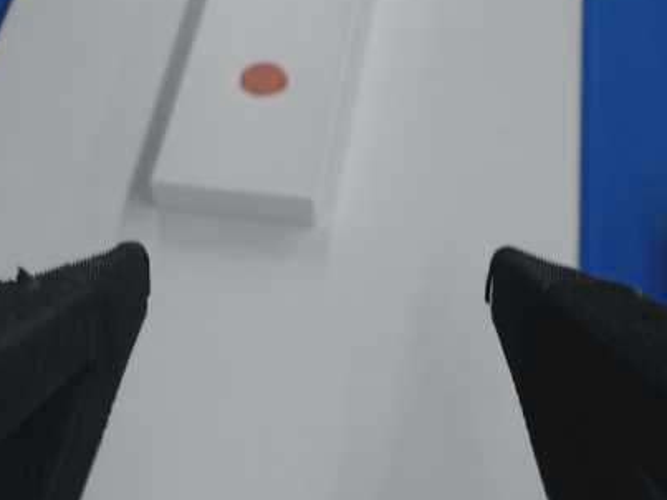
Input: Tell me how far into the scene the block near (244, 159) sits, measured from the camera. (in centimeters) Roughly is fine. Leave out the unit. (Use None if it's out of view.)
Output: 34
Input: The spot at pixel (576, 394) closer than 18 cm to the lens?
Output: Yes
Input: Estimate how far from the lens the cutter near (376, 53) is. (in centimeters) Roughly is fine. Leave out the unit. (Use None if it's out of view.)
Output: None
Input: How far apart, point to point, are the spot at pixel (500, 216) and the spot at pixel (245, 419) (centimeters)? Roughly is fine. Leave out the unit.
Output: 11
